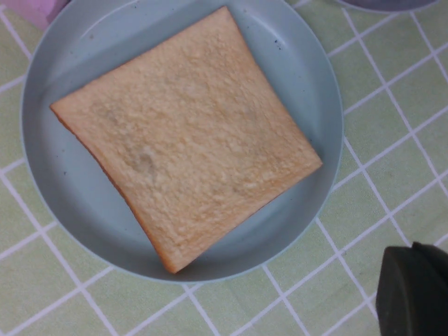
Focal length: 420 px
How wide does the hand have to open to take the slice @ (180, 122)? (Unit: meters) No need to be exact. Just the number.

0.11

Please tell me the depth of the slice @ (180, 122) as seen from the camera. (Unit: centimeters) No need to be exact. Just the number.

24

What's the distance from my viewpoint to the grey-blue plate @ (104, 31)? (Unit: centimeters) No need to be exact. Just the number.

25

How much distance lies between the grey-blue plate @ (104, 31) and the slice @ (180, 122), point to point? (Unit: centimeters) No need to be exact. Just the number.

7

